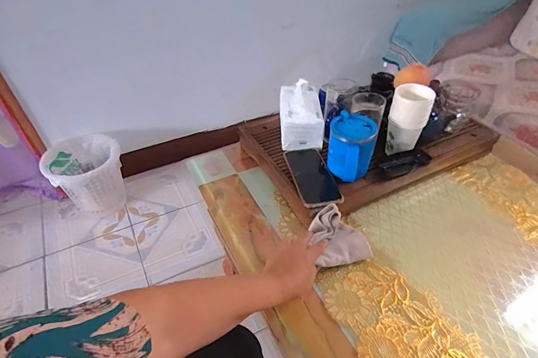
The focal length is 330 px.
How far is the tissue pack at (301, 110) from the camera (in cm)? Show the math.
Endpoints: (299, 79), (304, 149)
True span ≈ 15.1 cm
Span in pixels = √((304 − 299)² + (149 − 79)²) = 70 px
Distance = focal length × true span ÷ span in pixels = 330 × 15.1 ÷ 70 = 71.2 cm
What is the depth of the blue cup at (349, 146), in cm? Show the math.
Endpoints: (349, 112), (349, 183)
True span ≈ 13.4 cm
Span in pixels = 183 − 112 = 71 px
Distance = focal length × true span ÷ span in pixels = 330 × 13.4 ÷ 71 = 62.3 cm
